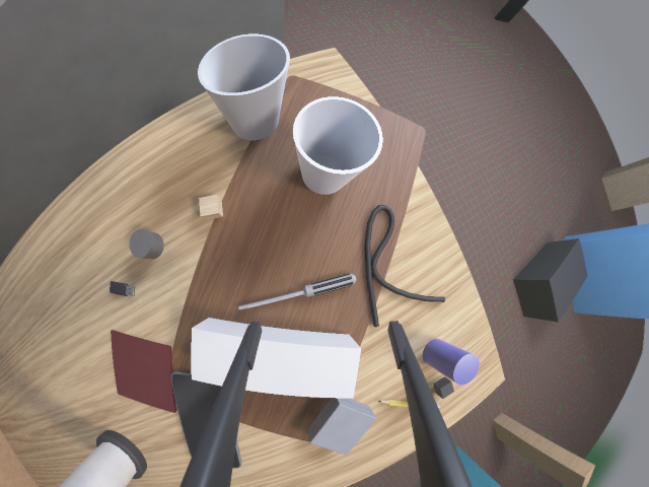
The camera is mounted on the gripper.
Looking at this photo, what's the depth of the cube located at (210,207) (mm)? 245 millimeters or so.
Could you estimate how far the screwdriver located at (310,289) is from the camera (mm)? Maybe 258 millimeters.
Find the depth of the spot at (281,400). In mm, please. Estimated at 254 millimeters.
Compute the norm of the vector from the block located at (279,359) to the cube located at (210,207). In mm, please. My estimate is 166 millimeters.
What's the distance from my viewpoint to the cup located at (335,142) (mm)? Looks like 258 millimeters.
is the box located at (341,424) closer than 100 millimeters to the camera nope
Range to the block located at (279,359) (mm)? 210 millimeters, roughly.
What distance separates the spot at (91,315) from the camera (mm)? Roughly 229 millimeters from the viewpoint.
